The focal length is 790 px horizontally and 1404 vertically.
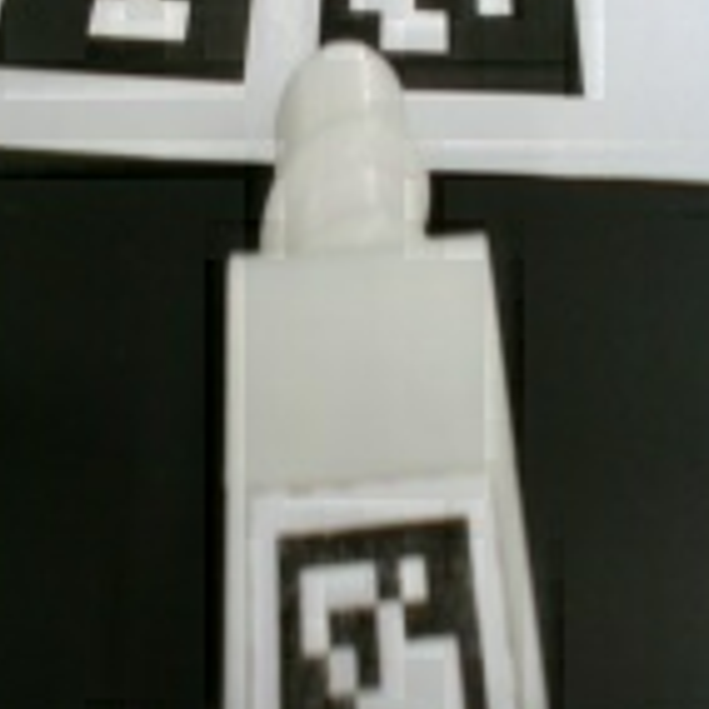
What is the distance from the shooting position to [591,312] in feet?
0.413

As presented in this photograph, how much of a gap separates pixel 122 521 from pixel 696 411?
8.5cm

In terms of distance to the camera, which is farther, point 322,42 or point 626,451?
point 322,42

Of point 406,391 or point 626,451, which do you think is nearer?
point 406,391

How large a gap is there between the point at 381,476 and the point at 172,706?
1.52 inches

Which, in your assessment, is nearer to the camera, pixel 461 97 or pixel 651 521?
pixel 651 521

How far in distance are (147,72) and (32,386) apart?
0.041 metres

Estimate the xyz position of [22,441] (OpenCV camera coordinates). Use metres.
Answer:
(-0.049, 0.007, 0.116)

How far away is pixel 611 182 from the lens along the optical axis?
5.33 inches

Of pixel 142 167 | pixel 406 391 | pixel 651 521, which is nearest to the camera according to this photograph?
pixel 406 391

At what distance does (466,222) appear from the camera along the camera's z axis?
0.132m

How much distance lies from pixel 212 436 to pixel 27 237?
0.130 feet

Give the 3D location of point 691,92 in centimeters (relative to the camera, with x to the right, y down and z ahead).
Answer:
(6.0, -2.6, 14.3)

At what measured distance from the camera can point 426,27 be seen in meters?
0.148

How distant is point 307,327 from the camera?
8.0 centimetres

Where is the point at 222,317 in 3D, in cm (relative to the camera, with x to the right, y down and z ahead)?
(-2.1, -0.3, 12.4)

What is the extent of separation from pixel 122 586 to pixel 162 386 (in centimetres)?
1.9

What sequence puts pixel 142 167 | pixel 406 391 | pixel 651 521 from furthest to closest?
pixel 142 167
pixel 651 521
pixel 406 391

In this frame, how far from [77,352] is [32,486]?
14mm

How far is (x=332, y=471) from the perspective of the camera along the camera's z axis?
0.269 feet

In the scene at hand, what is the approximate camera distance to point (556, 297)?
12.7 centimetres

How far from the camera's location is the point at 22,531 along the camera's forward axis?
0.363 feet

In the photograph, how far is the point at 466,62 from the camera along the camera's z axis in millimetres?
145
